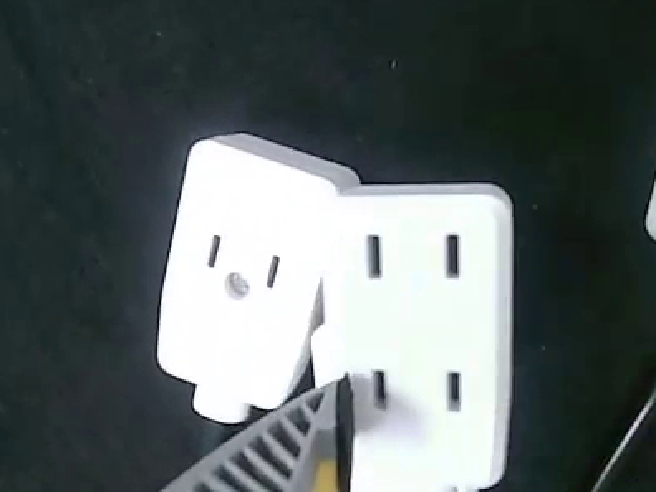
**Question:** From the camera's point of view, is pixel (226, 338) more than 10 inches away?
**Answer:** nope

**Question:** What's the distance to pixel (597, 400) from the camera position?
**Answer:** 5.9 inches

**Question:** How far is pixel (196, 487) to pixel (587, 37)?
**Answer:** 4.2 inches

